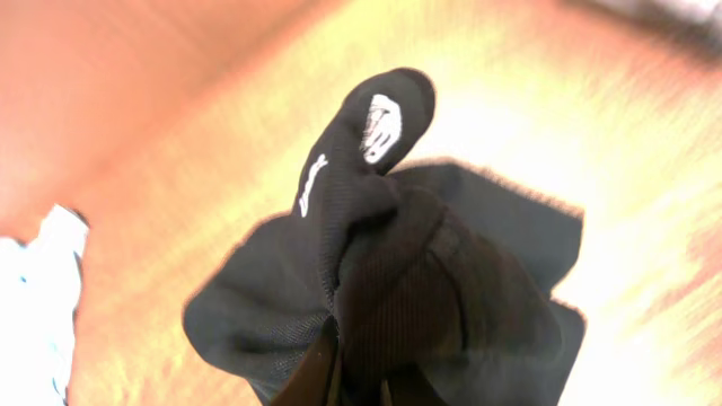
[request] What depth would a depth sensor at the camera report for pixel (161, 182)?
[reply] It's 43.5 cm away.
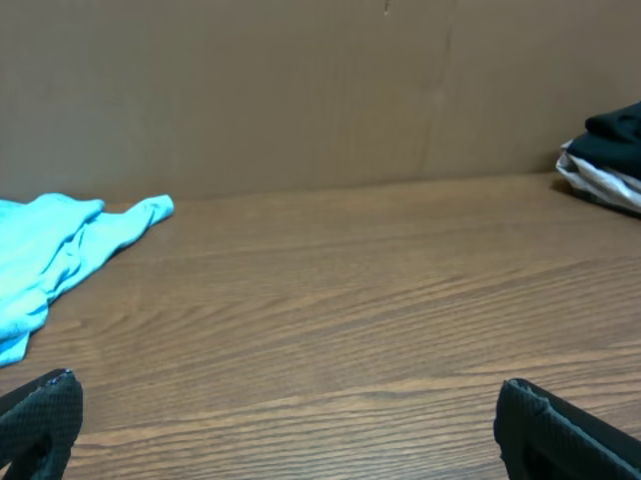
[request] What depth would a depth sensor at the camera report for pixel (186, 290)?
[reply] It's 41.2 cm away.
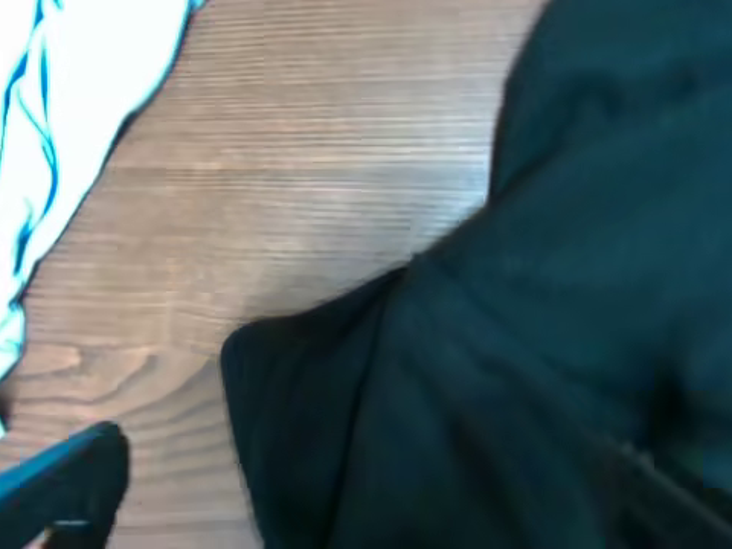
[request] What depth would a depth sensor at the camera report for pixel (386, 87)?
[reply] It's 23.1 cm away.
